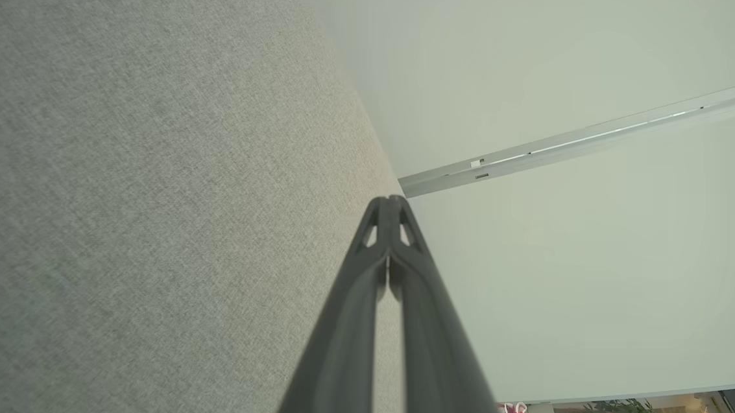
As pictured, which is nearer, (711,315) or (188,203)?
(188,203)

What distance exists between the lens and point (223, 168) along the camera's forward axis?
8.09 inches

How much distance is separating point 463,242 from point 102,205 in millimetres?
958

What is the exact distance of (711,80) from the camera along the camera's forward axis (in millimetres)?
604

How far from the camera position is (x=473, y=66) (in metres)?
0.694

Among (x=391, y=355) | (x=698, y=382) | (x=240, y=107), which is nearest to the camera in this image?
(x=240, y=107)

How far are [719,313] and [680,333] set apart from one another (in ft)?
0.572

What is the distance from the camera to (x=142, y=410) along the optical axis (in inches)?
5.97

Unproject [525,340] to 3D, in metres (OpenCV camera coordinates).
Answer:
(0.590, 0.496, 1.164)

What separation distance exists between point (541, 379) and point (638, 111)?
1.102m

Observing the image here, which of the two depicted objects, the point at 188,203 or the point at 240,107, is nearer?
the point at 188,203

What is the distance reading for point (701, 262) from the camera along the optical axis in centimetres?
81.8

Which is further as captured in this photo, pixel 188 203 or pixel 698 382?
pixel 698 382

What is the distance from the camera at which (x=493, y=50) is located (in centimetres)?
66.5

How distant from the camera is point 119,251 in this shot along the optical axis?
15.0 centimetres

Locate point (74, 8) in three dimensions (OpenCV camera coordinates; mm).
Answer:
(-144, -97, 146)

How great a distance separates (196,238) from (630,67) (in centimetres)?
86.1

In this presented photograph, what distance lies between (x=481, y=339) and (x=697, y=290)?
2.266 ft

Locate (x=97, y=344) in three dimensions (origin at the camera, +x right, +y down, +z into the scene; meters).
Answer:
(-0.118, 0.061, 0.140)

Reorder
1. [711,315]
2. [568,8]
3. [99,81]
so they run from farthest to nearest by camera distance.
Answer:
[711,315] → [568,8] → [99,81]

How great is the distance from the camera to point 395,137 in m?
0.838

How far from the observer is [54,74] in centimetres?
13.5

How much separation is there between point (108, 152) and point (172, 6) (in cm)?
11.4
